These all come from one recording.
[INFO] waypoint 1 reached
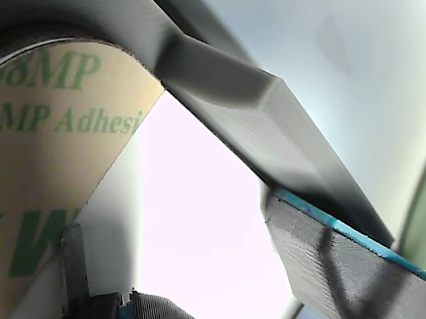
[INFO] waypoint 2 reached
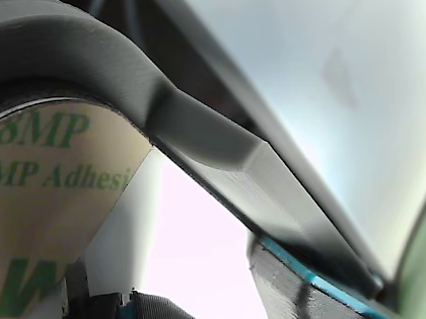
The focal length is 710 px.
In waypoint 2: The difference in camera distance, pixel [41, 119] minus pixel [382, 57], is -26.9 centimetres.
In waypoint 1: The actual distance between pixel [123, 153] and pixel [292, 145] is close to 2.9 centimetres.
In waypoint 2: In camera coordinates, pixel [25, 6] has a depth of 9.6 centimetres.
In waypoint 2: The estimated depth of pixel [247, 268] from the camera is 15.6 centimetres.
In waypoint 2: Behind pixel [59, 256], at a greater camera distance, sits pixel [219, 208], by 2.8 centimetres.
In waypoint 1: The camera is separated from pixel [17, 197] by 9.6 centimetres.
